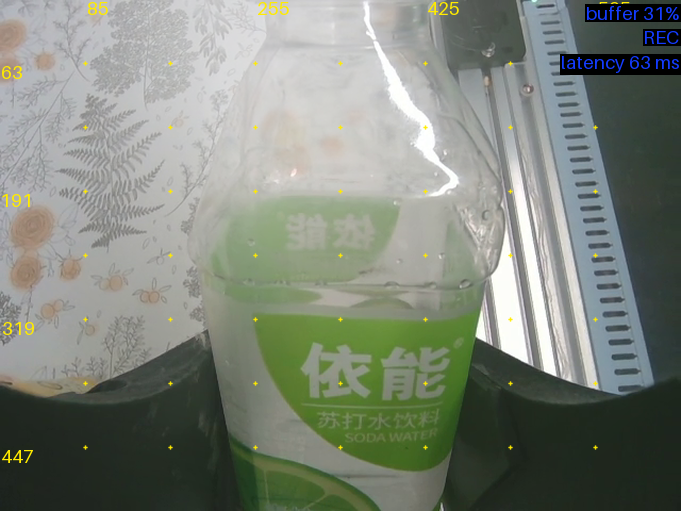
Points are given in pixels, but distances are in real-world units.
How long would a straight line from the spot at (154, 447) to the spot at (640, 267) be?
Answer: 38.4cm.
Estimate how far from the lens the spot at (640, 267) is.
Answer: 33.3cm.
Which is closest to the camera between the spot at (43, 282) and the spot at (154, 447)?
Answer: The spot at (154, 447).
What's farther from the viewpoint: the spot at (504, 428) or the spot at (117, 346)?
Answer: The spot at (117, 346).
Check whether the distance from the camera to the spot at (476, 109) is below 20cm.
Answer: No.
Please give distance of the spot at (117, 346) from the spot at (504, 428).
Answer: 34.3cm.
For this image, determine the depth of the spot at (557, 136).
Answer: 36.4cm.
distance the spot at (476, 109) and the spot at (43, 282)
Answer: 41.0cm.
